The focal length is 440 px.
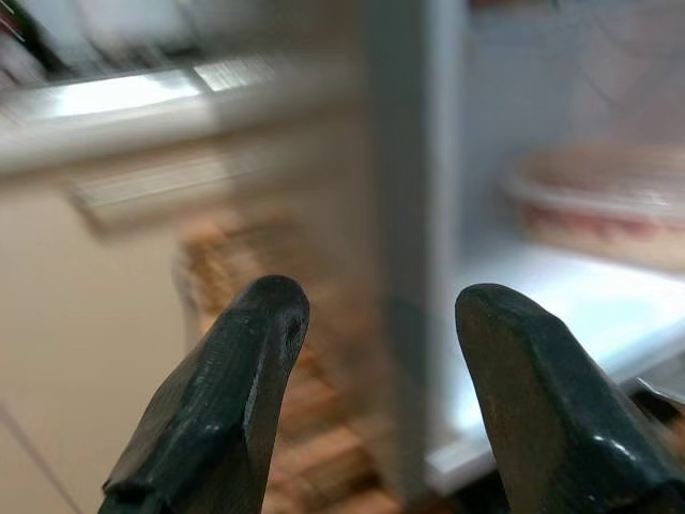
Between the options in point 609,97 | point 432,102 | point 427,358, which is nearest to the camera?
point 432,102

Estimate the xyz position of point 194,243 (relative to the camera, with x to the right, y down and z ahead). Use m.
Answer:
(-0.192, -0.017, 0.549)

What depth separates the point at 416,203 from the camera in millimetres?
159

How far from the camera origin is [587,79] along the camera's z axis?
43.0 centimetres

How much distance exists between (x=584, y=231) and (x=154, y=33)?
2.902 ft

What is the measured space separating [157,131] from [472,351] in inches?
19.55

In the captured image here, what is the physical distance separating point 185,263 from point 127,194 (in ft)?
0.374

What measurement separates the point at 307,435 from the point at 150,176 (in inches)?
14.87

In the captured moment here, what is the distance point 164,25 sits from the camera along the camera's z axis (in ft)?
2.843

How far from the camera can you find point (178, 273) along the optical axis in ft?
1.920

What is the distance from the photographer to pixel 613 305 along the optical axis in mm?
310

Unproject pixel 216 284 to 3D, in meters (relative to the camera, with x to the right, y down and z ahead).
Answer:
(-0.141, 0.029, 0.473)

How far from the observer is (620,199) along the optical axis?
345mm

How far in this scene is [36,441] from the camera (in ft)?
2.039

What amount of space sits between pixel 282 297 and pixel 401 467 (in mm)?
196

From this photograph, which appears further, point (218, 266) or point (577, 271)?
point (218, 266)

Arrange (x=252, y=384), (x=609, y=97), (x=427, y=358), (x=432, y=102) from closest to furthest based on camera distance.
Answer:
(x=252, y=384) → (x=432, y=102) → (x=427, y=358) → (x=609, y=97)

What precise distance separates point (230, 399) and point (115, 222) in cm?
53.4

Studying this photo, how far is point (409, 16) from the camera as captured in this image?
0.129 m

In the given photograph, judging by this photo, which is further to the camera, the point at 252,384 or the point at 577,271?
the point at 577,271

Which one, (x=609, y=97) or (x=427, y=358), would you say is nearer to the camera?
(x=427, y=358)

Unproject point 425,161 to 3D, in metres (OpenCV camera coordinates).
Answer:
(0.026, -0.032, 0.147)

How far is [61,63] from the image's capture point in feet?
2.638
